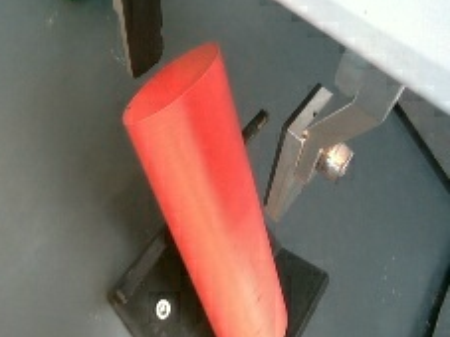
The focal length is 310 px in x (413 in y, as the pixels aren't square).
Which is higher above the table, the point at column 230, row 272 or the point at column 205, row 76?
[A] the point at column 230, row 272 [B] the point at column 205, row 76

B

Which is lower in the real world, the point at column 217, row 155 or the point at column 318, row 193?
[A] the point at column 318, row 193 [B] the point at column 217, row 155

A

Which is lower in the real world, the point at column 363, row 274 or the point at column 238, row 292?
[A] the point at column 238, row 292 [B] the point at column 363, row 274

B

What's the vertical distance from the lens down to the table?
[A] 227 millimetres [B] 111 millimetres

A

